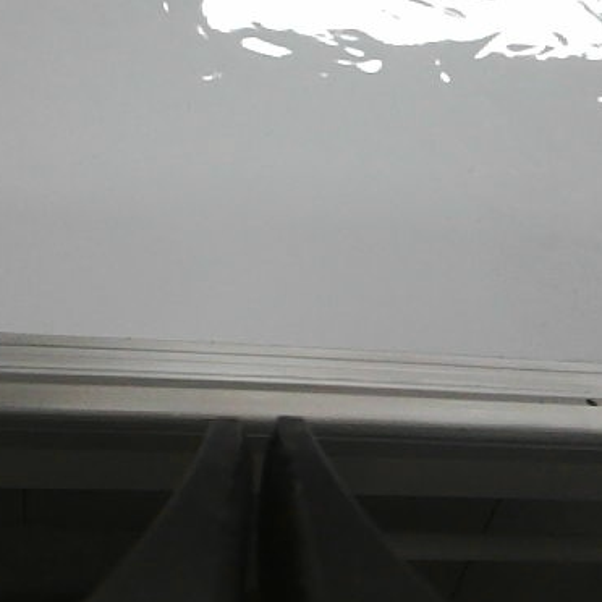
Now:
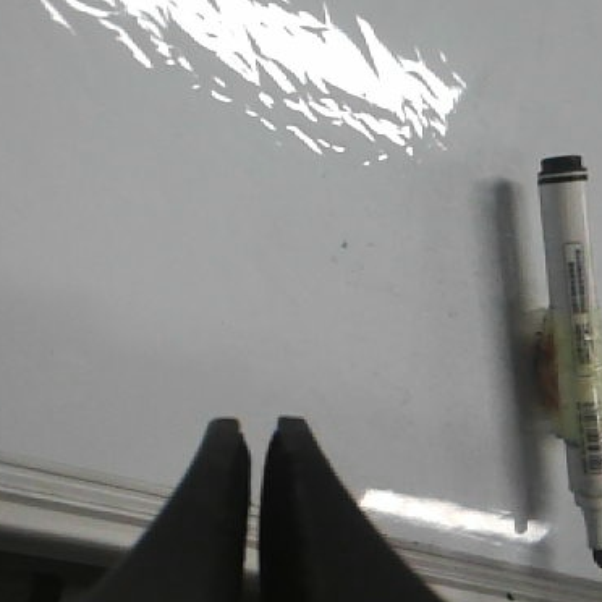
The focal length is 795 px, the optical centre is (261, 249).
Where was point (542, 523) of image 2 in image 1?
out of view
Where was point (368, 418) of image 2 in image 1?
out of view
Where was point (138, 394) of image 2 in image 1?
[401, 263]
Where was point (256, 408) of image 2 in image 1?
[536, 253]
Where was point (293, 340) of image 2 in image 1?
[557, 171]
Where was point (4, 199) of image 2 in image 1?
[212, 96]
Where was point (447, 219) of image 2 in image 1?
out of view
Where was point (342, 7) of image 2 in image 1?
out of view
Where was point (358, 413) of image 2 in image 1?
out of view
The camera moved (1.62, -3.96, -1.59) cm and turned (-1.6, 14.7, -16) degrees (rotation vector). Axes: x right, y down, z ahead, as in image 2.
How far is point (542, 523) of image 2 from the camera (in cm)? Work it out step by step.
In image 1: out of view, so can't triangulate
Estimated depth ≈ 28.6 cm
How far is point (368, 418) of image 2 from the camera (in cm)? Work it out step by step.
In image 1: out of view, so can't triangulate
Estimated depth ≈ 25.1 cm
